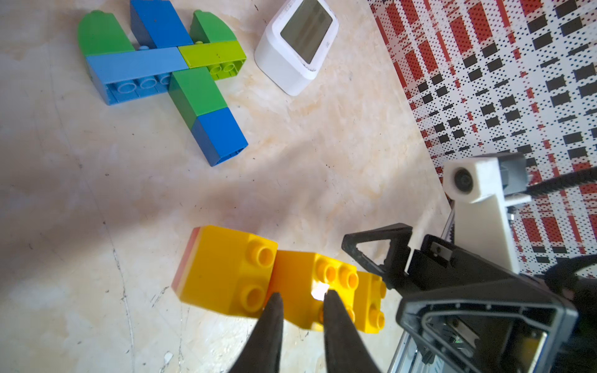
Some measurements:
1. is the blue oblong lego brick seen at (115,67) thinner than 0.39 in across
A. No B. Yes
A
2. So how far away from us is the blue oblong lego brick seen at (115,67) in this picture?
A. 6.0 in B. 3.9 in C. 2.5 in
A
